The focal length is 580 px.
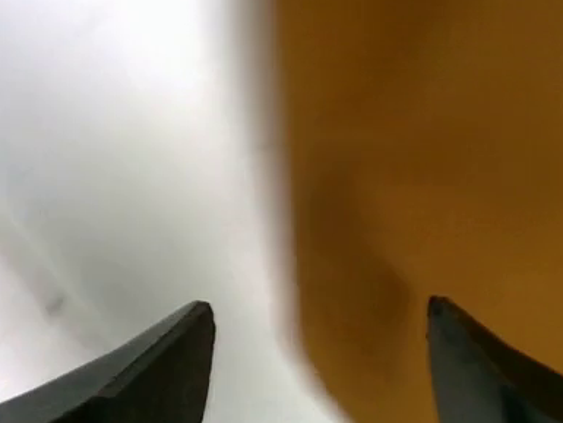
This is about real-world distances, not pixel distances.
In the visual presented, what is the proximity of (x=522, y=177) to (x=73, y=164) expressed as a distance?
0.19 meters

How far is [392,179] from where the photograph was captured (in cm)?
22.5

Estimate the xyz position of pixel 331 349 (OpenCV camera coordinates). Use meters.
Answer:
(0.021, 0.058, 0.243)

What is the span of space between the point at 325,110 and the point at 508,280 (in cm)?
10.0

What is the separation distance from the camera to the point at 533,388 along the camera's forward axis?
0.269 ft

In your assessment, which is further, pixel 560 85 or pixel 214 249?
pixel 214 249

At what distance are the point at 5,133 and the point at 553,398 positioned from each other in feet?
0.82

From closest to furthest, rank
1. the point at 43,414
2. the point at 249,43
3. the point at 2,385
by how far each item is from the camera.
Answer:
the point at 43,414 → the point at 249,43 → the point at 2,385

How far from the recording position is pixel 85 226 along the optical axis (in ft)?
0.86

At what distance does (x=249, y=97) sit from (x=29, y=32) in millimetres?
97

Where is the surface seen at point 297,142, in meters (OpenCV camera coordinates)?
(0.007, -0.028, 0.236)

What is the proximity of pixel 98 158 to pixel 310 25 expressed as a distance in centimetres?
10.6

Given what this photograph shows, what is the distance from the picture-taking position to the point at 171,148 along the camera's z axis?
0.25 m

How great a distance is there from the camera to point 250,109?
24.0cm

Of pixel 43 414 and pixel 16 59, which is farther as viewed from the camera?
pixel 16 59

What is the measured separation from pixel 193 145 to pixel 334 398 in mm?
124

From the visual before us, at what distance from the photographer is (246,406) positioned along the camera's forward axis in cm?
26.0

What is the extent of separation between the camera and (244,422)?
262mm

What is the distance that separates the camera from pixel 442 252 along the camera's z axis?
22.5cm

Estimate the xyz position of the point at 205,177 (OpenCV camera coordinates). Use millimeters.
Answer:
(-31, -14, 248)

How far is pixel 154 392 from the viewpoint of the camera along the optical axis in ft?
0.33

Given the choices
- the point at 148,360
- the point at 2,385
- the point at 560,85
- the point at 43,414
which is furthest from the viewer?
the point at 2,385

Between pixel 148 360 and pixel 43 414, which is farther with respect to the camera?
pixel 148 360
